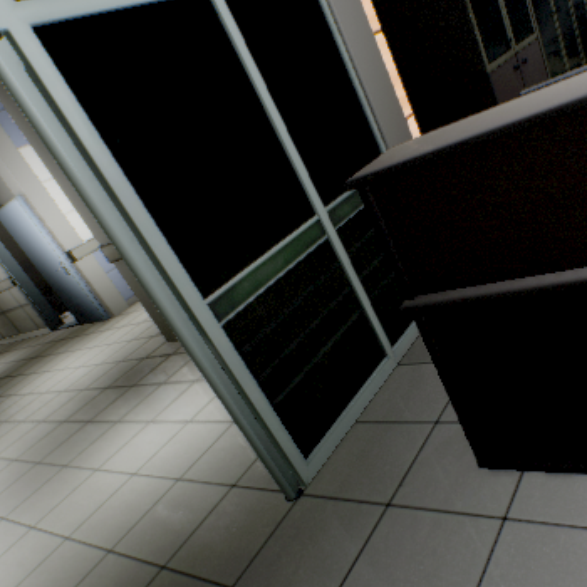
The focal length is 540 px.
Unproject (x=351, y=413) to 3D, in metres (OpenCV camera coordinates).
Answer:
(0.31, 0.63, 2.71)

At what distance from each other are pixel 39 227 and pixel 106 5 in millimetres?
6874

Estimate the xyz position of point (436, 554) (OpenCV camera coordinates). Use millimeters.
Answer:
(494, 900, 1691)

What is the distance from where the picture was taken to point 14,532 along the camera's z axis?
3563 mm

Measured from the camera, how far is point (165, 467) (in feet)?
11.0

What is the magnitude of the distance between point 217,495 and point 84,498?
1.22 meters

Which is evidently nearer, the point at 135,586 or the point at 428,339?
the point at 428,339

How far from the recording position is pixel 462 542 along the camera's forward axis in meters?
1.68

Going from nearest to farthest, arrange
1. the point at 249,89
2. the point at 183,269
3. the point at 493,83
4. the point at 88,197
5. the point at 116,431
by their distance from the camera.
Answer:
1. the point at 88,197
2. the point at 183,269
3. the point at 249,89
4. the point at 493,83
5. the point at 116,431

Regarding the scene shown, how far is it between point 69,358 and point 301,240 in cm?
601

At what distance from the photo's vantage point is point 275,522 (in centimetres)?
230

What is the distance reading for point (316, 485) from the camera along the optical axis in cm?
239

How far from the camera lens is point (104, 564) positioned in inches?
106

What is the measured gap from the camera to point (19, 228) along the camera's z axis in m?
8.86

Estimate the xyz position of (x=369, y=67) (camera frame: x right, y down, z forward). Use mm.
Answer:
(469, -1262, 3233)

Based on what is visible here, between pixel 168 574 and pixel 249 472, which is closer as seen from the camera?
pixel 168 574

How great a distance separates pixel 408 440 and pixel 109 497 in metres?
1.99

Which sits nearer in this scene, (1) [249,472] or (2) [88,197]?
(2) [88,197]

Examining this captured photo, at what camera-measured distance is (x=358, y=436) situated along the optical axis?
258cm

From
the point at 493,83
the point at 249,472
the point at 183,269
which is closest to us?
the point at 183,269

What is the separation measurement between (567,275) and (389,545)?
115 centimetres

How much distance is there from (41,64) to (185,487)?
208cm

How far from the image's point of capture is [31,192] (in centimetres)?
848
